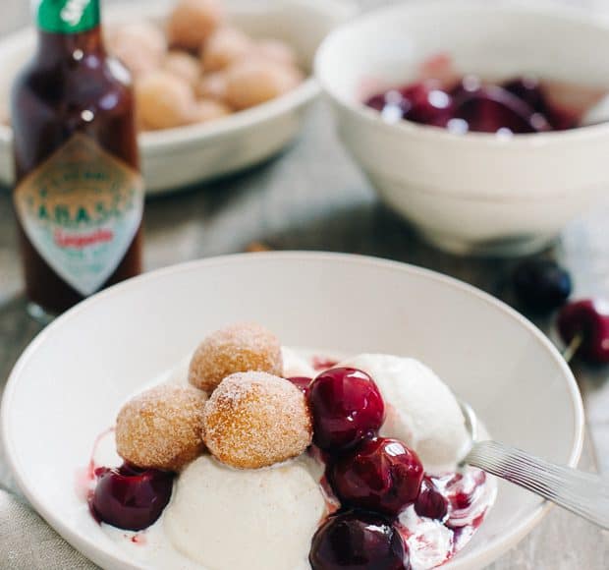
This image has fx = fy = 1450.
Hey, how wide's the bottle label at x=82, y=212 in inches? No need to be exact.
2 inches

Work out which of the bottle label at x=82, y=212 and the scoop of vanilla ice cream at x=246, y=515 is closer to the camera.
The scoop of vanilla ice cream

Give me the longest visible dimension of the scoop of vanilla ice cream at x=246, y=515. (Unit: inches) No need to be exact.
2 inches

